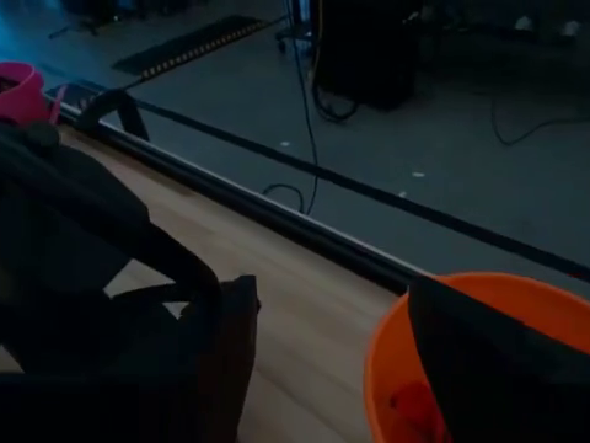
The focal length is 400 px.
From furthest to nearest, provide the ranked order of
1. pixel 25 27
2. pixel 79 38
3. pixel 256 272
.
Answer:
pixel 25 27, pixel 79 38, pixel 256 272

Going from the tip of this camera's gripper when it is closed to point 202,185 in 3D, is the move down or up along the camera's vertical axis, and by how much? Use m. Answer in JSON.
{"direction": "up", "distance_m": 0.064}

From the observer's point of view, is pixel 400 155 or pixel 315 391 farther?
pixel 400 155

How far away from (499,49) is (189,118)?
213.9 centimetres

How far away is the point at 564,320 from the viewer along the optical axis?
0.216 meters

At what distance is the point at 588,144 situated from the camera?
1.877 meters

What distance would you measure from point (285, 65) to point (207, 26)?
1321mm

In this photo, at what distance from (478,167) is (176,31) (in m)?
3.086

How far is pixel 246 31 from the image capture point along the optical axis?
352.2cm

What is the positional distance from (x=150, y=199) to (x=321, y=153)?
159.2 cm

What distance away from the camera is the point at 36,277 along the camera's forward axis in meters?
0.155

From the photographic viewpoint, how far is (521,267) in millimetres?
1385

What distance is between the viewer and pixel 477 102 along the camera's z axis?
7.413 feet

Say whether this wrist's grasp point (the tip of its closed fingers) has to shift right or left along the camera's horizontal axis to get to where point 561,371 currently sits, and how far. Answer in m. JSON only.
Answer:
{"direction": "right", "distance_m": 0.027}

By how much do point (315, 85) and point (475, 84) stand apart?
977mm

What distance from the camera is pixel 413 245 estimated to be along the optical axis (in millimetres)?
1507

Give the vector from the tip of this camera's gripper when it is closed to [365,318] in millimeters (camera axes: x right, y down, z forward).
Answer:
(49, 65, 238)

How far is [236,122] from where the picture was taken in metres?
2.339

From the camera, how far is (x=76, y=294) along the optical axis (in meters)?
0.163

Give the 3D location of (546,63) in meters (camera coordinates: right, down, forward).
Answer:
(1.617, -1.017, 2.536)

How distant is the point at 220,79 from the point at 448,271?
7.023ft

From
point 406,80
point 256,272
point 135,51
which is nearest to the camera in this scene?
point 256,272

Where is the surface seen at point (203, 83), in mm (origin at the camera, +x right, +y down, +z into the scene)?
(-641, -967, 2810)

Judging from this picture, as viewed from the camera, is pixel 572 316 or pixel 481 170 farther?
pixel 481 170

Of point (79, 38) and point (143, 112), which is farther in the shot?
point (79, 38)

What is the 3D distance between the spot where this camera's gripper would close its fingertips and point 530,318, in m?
0.178

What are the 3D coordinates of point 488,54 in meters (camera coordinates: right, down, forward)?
(1.318, -1.135, 2.696)
